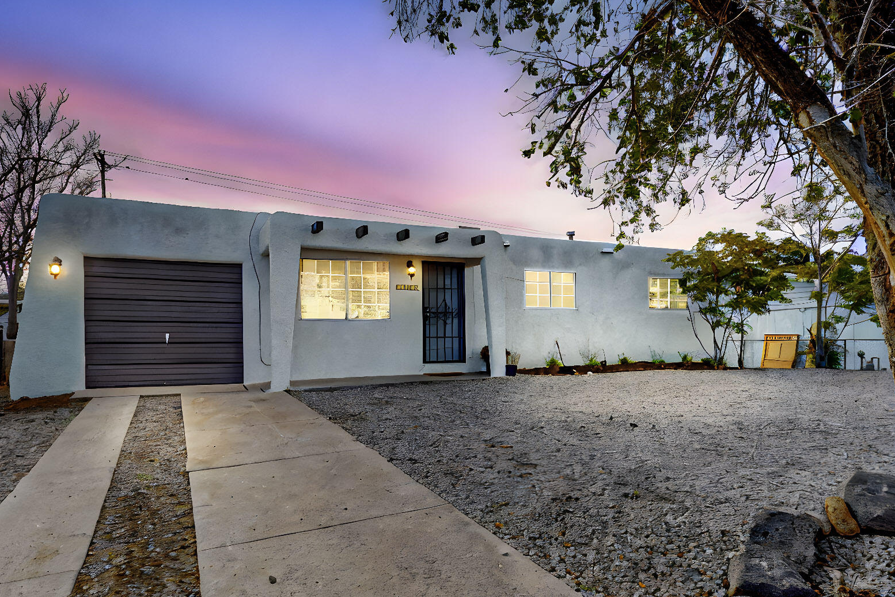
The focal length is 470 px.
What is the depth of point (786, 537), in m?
2.250
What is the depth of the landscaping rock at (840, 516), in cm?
244.7
